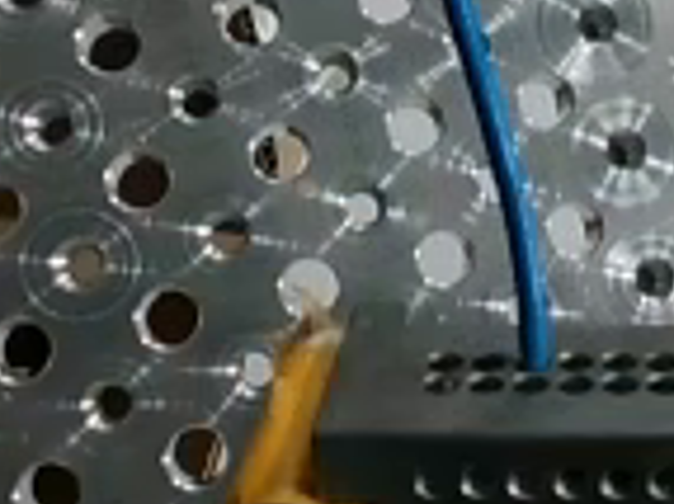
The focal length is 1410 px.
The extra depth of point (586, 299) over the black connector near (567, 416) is 10.2 cm.
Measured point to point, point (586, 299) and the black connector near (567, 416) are 10.4 cm apart.
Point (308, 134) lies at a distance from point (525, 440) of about 11.0 cm.
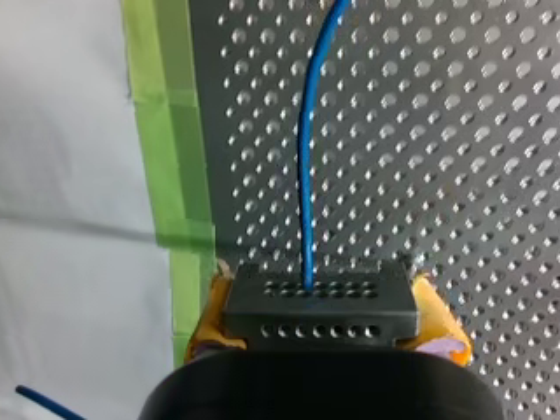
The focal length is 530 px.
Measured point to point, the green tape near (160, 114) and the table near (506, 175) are 24.6 cm apart.
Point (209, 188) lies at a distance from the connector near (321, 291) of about 29.6 cm.
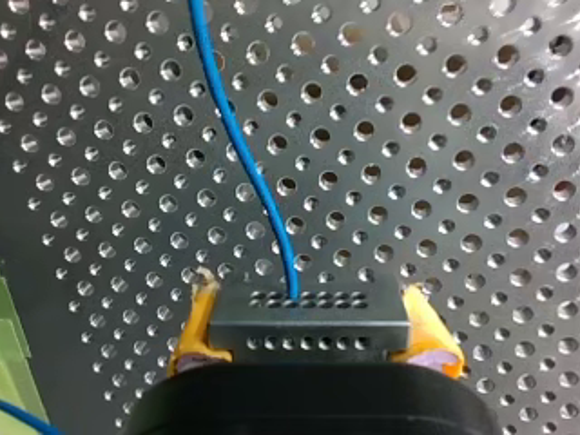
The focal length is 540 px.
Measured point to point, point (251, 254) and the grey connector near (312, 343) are 16.5 cm apart.
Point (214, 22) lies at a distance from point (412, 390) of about 19.6 cm.
